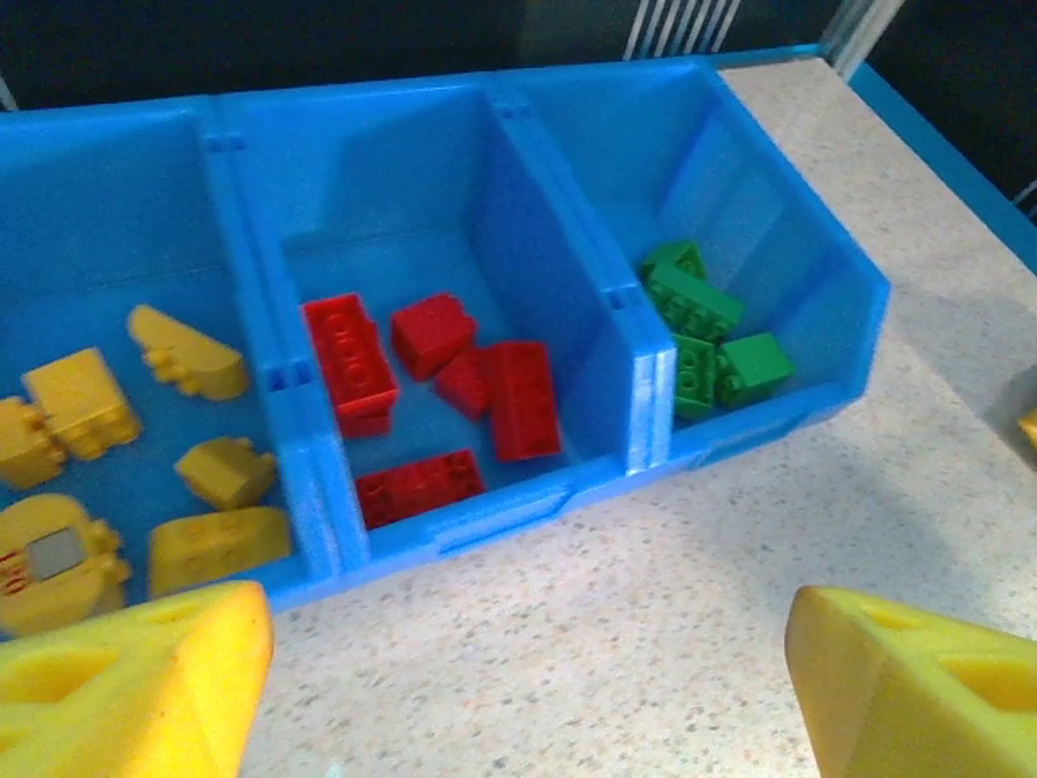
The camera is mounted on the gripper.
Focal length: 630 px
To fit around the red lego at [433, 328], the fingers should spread 0.046 metres.
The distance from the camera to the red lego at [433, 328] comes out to 0.358 metres.
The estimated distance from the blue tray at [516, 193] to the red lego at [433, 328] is 0.088 metres.
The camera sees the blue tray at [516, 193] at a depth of 0.349 metres.
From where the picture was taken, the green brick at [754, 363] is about 0.388 metres away.
